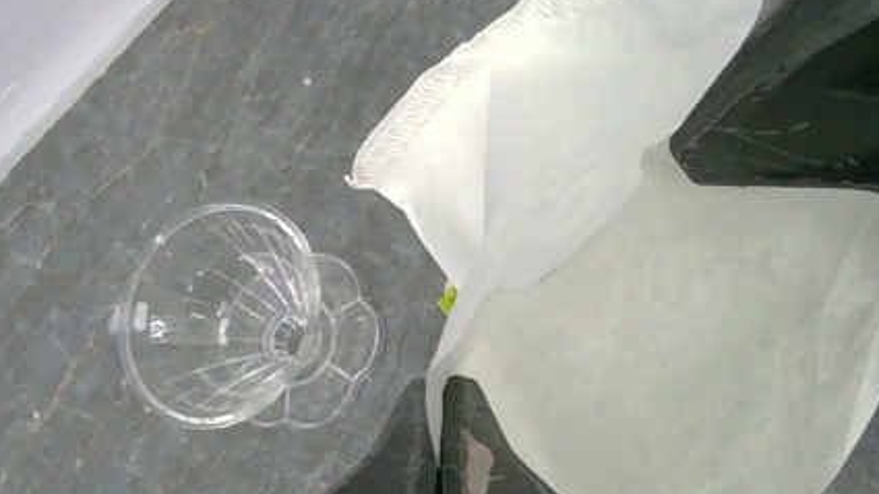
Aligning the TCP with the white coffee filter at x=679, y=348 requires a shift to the right.
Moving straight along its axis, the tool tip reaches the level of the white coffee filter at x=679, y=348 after 1.2 centimeters.
